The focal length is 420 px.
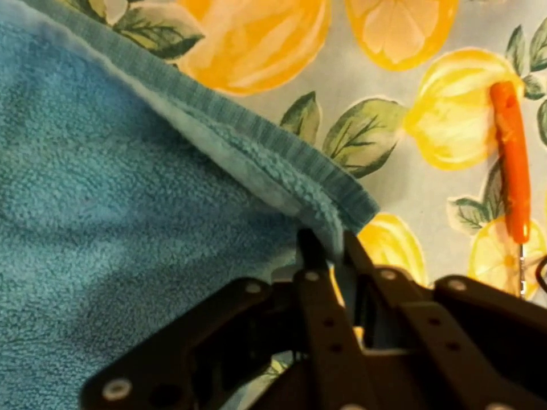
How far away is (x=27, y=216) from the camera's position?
15.0cm

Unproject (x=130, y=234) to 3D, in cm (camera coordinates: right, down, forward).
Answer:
(-5.8, 1.2, 16.6)

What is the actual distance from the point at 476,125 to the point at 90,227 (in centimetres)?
22.0

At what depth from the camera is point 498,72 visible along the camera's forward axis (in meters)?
0.252

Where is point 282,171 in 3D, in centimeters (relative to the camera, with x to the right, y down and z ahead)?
(0.4, -1.3, 16.3)

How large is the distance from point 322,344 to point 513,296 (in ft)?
0.206

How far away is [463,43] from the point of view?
238 millimetres

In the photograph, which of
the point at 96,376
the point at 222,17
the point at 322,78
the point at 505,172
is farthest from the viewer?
the point at 505,172

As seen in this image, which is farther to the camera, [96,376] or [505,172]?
[505,172]

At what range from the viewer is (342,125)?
218 mm

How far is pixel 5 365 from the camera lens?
0.156 meters

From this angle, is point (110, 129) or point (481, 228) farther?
point (481, 228)

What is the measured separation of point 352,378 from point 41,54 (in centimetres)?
14.7

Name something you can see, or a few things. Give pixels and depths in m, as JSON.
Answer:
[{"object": "blue towel", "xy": [76, 199], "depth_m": 0.154}]

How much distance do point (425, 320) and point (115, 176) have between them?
0.390ft

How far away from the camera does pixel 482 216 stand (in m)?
0.271

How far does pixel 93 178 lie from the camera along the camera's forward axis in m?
0.155

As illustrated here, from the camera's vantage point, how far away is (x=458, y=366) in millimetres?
83
